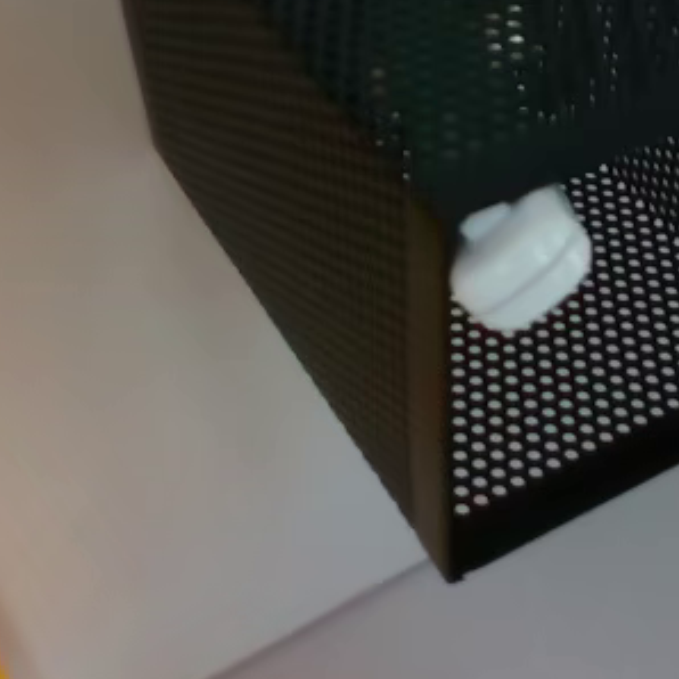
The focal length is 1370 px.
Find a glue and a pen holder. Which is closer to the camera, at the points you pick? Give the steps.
Glue: at (516, 265), depth ~ 14.4 cm
Pen holder: at (395, 53), depth ~ 16.4 cm
Compare the depths: 14.4 < 16.4
Closer to the camera: glue
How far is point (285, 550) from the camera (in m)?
0.363
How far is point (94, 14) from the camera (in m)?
0.232
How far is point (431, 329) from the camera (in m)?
0.157
